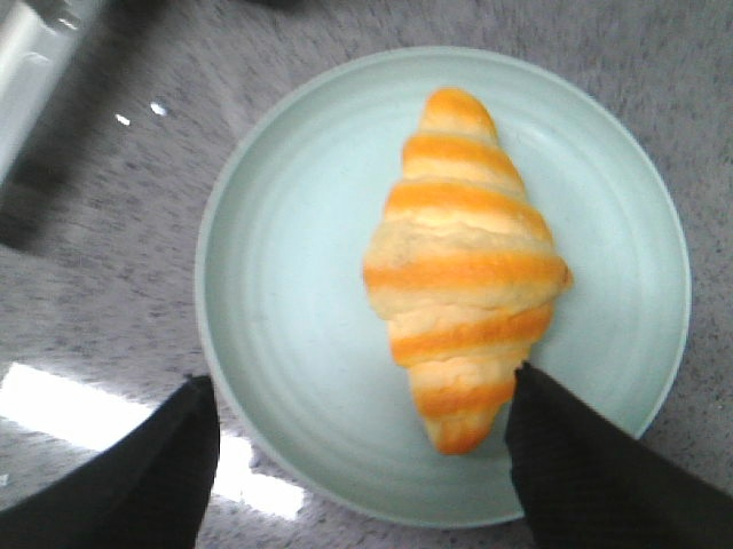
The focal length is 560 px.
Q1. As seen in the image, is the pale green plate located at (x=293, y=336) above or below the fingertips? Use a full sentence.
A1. In the image, the pale green plate located at (x=293, y=336) is above the fingertips.

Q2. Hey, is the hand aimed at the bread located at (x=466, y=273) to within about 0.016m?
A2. no

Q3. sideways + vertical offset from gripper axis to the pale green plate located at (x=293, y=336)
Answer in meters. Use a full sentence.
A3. To line the gripper up with the pale green plate located at (x=293, y=336) in its own frame, it should move 0.032m to the left and 0.044m down.

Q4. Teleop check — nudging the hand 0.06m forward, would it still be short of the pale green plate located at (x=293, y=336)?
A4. yes

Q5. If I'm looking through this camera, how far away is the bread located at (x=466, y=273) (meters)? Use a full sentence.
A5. The distance between the lens and the bread located at (x=466, y=273) is 0.213m.

